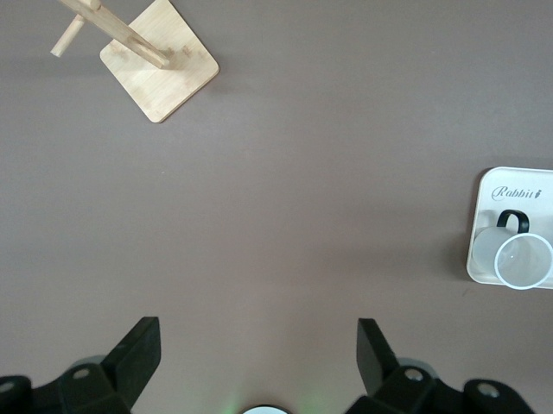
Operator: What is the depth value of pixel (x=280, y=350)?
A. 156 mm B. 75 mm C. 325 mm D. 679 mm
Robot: D
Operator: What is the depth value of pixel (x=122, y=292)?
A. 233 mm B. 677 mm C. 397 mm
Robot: B
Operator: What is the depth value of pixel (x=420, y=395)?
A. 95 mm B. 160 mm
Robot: A
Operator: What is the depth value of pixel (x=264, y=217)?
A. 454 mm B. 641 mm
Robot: B
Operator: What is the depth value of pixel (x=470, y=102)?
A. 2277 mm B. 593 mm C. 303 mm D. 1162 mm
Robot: B
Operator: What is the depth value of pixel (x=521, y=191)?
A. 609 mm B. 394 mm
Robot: A
